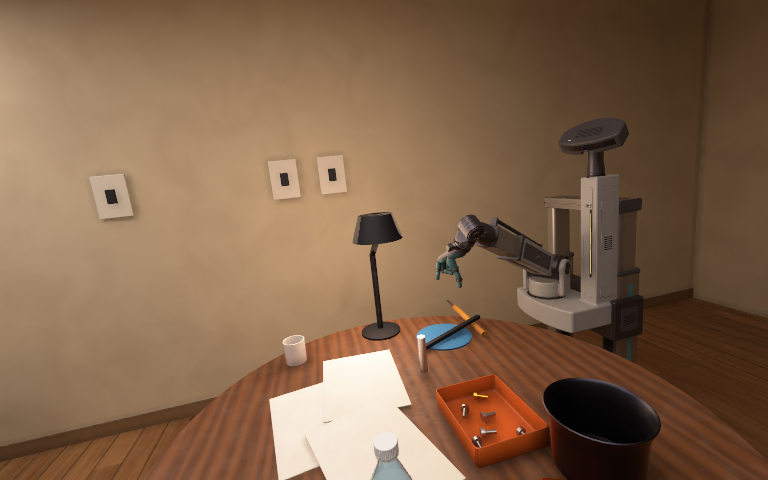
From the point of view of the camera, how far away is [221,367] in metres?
2.224

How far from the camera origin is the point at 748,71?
101.25 inches

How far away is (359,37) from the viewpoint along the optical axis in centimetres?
213.3

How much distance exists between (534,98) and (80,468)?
366.1 cm

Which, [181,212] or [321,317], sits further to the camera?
[321,317]

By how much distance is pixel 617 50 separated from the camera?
2.601m

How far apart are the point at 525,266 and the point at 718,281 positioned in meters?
2.849

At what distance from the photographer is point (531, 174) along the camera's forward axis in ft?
8.453

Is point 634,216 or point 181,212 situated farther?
point 181,212

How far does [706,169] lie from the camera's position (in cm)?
292.5

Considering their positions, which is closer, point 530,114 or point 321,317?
point 321,317

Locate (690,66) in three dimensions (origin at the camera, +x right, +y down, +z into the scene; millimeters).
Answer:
(2527, -1431, 2791)

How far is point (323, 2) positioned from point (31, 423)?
305.5 cm

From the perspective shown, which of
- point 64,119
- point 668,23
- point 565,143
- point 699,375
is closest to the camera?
point 565,143

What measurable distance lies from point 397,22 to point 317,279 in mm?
1754

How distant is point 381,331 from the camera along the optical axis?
135.9 cm

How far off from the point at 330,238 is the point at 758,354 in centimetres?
293.0

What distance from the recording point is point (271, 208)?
2154 millimetres

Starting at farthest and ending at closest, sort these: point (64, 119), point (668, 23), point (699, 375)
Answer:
point (668, 23) > point (699, 375) > point (64, 119)

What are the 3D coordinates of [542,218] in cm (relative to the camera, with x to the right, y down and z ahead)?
(124.4, -16.9, 265.8)

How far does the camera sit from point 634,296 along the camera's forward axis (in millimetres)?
1390

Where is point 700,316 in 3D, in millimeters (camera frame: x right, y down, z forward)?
(2625, 635, 2808)

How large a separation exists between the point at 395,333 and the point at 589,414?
72.4cm
